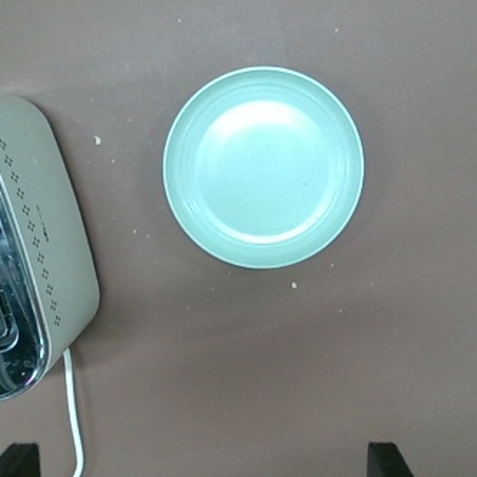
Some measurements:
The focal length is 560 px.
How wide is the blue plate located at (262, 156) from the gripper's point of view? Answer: 7.8 inches.
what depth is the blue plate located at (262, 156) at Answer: 22.1 inches.
